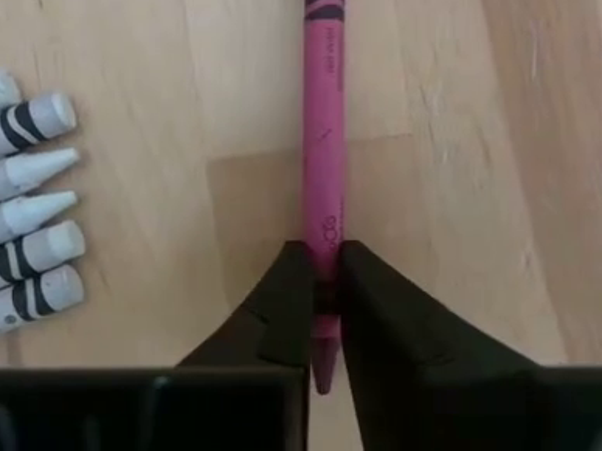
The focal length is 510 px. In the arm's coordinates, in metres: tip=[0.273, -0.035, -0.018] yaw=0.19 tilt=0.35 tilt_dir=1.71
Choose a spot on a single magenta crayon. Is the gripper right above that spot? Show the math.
Single magenta crayon: at (323, 126)
Where the gripper would land: (332, 260)
Error right in the image ≈ -0.004 m
Error up in the image ≈ 0.028 m
Image right, in the arm's axes = (cos(yaw), sin(yaw)) = (cos(0.19), sin(0.19)) = (0.982, 0.189)
Image up, in the arm's axes = (-sin(yaw), cos(yaw)) = (-0.189, 0.982)
Move = error right * image right + error up * image up = -0.004 * (0.982, 0.189) + 0.028 * (-0.189, 0.982) = (-0.009, 0.027) m
Goal = tip + move = (0.273, -0.035) + (-0.009, 0.027) = (0.264, -0.008) m
Distance to move = sqrt((-0.009)^2 + 0.027^2) = 0.028 m
Lined up (within 0.02 m)? 0.028 >= 0.02, so no
